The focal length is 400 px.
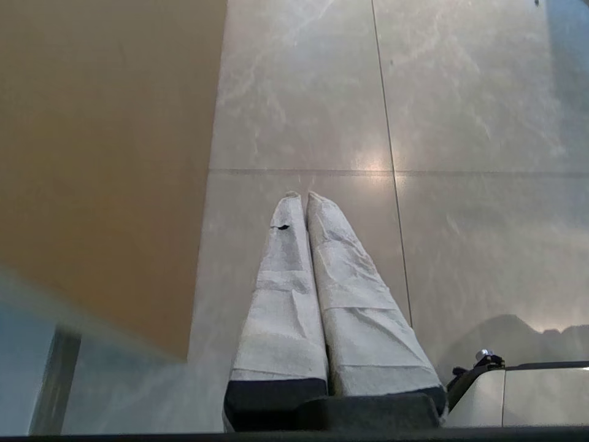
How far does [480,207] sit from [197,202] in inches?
22.80

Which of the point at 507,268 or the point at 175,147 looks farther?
the point at 507,268

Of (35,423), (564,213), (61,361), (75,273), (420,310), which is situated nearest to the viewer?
(75,273)

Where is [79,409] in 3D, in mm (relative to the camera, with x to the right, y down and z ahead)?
(-370, 323, 655)

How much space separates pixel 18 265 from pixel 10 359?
0.40m

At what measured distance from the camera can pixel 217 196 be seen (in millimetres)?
848

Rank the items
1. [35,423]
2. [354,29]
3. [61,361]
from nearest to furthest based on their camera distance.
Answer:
[35,423], [61,361], [354,29]

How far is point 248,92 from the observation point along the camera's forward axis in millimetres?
980

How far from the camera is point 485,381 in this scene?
457 millimetres

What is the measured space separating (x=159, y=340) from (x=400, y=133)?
0.69m

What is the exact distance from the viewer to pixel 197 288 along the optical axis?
0.76 m

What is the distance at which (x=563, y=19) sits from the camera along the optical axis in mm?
1116

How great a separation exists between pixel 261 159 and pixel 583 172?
0.70 meters

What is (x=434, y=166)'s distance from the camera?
2.942 feet

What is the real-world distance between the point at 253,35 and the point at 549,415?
1.02 meters

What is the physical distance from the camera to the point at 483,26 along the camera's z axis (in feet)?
3.61

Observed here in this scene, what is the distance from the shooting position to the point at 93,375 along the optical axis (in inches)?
26.77

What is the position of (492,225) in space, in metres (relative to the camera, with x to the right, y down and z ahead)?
(0.401, 0.010, 0.836)

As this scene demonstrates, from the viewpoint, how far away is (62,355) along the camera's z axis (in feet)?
2.14

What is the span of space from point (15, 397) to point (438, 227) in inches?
31.14

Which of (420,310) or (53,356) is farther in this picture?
(420,310)

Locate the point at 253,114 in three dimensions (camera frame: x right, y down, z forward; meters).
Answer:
(-0.099, -0.252, 0.949)

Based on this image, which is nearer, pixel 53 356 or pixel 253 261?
pixel 53 356
